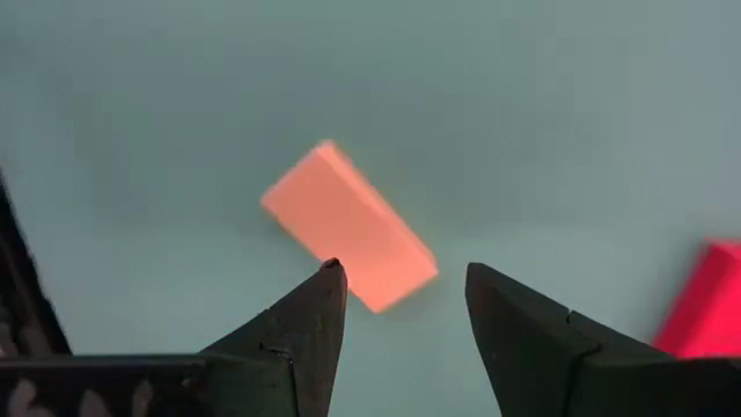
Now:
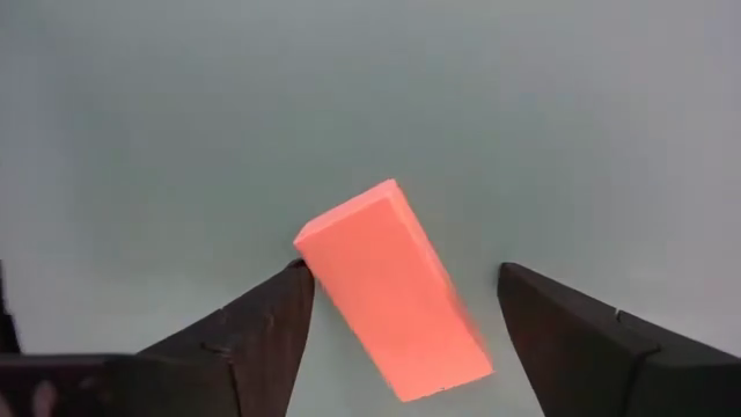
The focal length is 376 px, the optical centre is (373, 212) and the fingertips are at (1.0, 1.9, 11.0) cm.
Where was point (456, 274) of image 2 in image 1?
[398, 205]
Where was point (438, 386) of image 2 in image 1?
[395, 291]
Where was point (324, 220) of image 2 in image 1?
[281, 183]
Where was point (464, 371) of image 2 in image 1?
[412, 275]
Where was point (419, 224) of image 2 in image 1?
[358, 170]
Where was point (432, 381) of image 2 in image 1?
[390, 288]
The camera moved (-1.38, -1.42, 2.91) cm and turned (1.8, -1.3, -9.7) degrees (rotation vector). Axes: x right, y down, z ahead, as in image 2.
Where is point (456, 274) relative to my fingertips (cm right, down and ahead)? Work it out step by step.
In image 1: (398, 205)
Lens distortion: small
Corrected for the turn = (398, 205) rotated by (-1.8, 1.3, 9.7) degrees = (406, 222)
Shift in y = 222 - 274 = -52 px
Pixels from centre = 222 - 212 = 10 px
Depth = (focal length * move down - pixels from centre * move ahead) / shift = (376 * (-1.42) - 10 * 2.91) / (-52) = (-533.92 - 29.1) / (-52) = -563.02 / (-52) = 10.8 cm
Right of the camera = (x - centre x) * depth / focal length = (456 - 373) * 10.8 / 376 = 2.4 cm
Down from the camera = (y - centre y) * depth / focal length = (274 - 212) * 10.8 / 376 = 1.8 cm
Offset = (right, down, depth) - fingertips = (2.4, 1.8, 10.8) - (1.0, 1.9, 11.0) = (1.4, -0.1, -0.2) cm
If I closed now, would that point be between the fingertips? yes
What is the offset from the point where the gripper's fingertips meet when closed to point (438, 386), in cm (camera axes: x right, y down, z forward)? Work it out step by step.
In image 1: (395, 291)
Lens distortion: small
Corrected for the turn = (395, 291) rotated by (-1.8, 1.3, 9.7) degrees = (389, 307)
Shift in y = 307 - 386 = -79 px
Pixels from centre = 307 - 212 = 95 px
Depth = (focal length * move down - pixels from centre * move ahead) / shift = (376 * (-1.42) - 95 * 2.91) / (-79) = (-533.92 - 276.45) / (-79) = -810.37 / (-79) = 10.3 cm
Right of the camera = (x - centre x) * depth / focal length = (438 - 373) * 10.3 / 376 = 1.8 cm
Down from the camera = (y - centre y) * depth / focal length = (386 - 212) * 10.3 / 376 = 4.8 cm
Offset = (right, down, depth) - fingertips = (1.8, 4.8, 10.3) - (1.0, 1.9, 11.0) = (0.8, 2.9, -0.7) cm
If I closed now, would that point be between the fingertips? no
